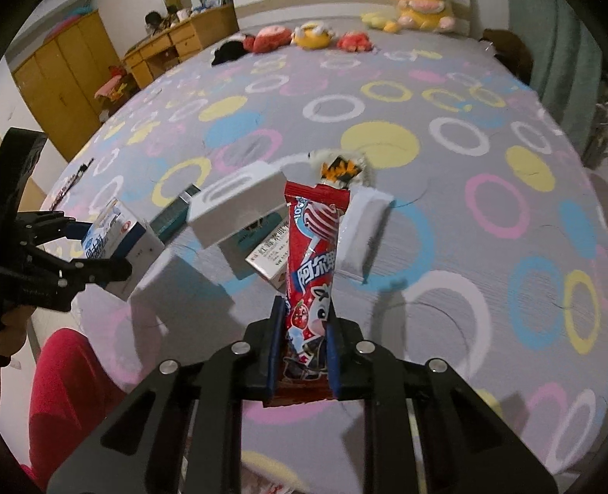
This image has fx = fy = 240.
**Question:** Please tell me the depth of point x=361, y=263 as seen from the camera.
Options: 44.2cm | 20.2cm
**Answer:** 20.2cm

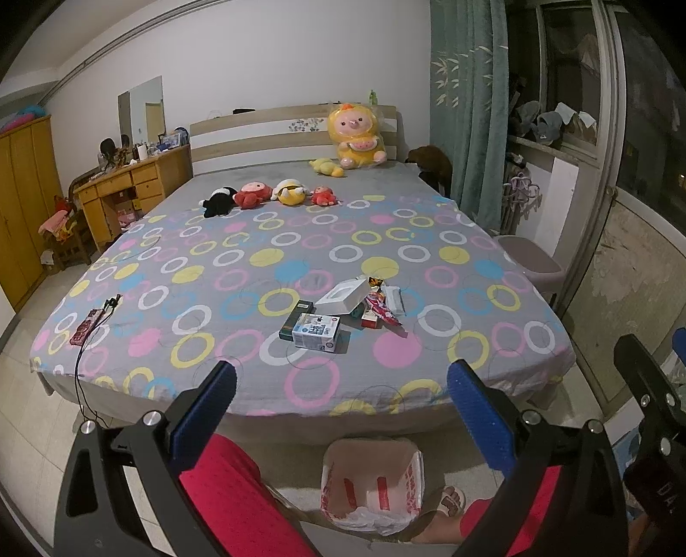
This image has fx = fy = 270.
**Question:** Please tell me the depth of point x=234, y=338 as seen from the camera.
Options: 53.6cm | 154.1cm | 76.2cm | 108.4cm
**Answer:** 53.6cm

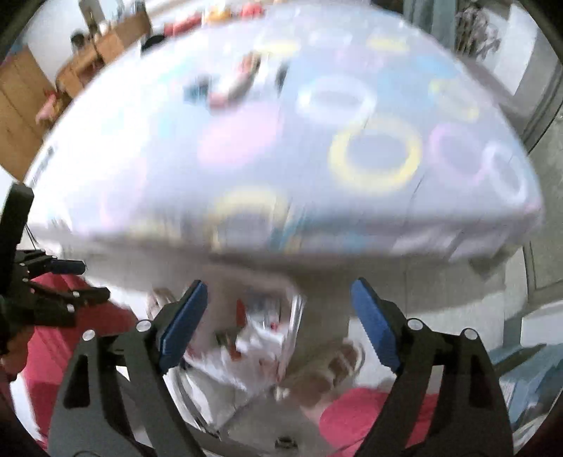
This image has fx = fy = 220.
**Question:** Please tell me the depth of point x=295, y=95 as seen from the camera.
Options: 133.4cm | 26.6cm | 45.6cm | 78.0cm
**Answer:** 26.6cm

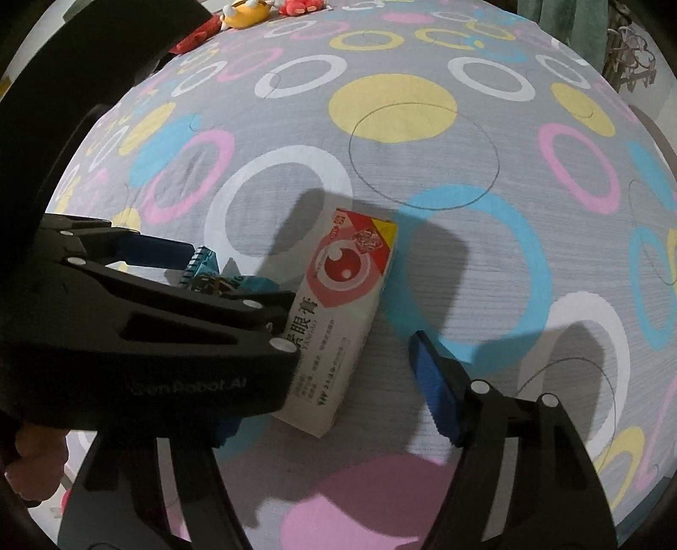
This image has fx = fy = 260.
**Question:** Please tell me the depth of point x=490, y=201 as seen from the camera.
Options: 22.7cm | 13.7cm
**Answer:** 13.7cm

